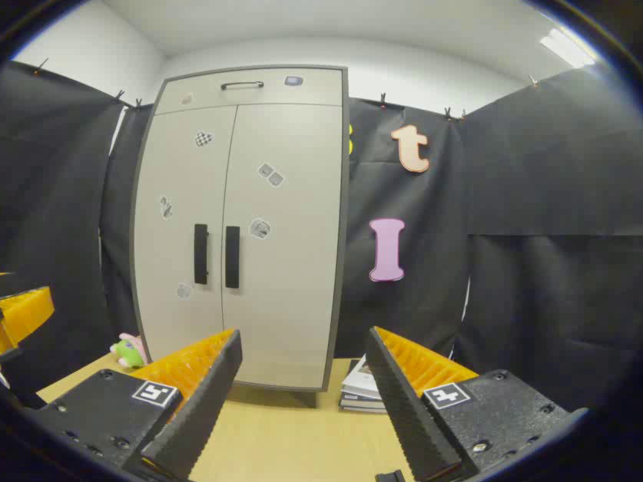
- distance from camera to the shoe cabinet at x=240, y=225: 0.503 m
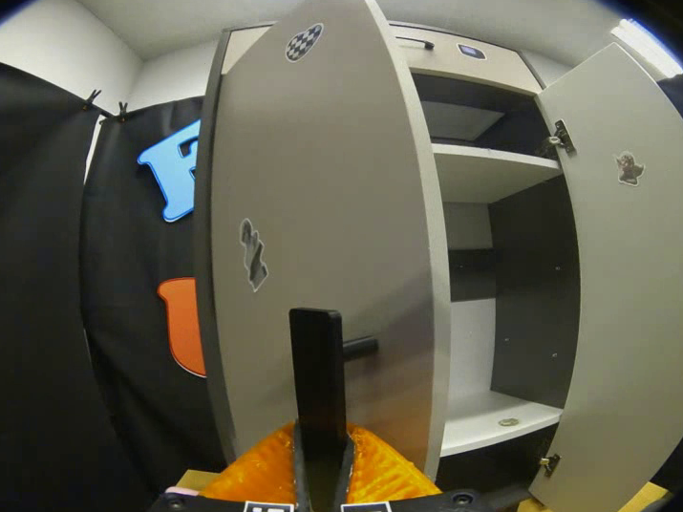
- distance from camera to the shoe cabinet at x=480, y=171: 0.404 m
